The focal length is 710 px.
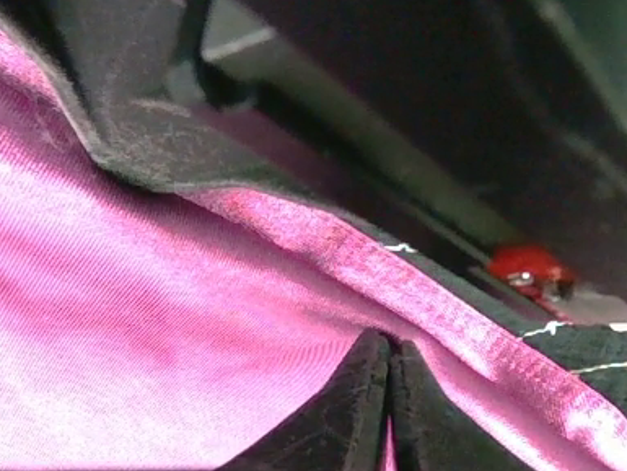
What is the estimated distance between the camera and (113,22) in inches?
3.23

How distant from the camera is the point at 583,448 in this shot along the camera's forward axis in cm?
18.3

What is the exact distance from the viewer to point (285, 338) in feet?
0.504

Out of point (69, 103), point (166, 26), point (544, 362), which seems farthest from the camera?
point (544, 362)

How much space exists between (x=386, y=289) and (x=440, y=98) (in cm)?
12.1

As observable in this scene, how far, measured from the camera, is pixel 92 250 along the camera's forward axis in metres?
0.138

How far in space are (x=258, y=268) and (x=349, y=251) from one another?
0.82 inches

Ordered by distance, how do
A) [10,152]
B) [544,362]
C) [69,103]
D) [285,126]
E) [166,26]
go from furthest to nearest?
1. [544,362]
2. [10,152]
3. [69,103]
4. [166,26]
5. [285,126]

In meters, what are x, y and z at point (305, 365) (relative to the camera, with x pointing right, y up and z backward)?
(-0.001, -0.029, -0.158)

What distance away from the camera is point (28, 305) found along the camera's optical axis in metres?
0.143

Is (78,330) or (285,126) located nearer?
(285,126)

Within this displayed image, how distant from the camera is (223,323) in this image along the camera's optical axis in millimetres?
149

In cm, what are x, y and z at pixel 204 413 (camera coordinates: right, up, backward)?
(-2.4, -4.0, -16.0)

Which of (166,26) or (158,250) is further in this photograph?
(158,250)

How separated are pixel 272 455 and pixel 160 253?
6.7 cm

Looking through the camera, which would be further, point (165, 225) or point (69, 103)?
point (165, 225)

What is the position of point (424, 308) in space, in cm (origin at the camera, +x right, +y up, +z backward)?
(2.6, -1.7, -16.1)

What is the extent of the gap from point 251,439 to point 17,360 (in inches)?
2.06

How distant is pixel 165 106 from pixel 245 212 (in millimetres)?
52

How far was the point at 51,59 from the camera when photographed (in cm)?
8.8

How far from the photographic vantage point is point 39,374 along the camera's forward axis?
15.0 centimetres

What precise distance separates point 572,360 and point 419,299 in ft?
0.160

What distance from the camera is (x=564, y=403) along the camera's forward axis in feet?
0.578
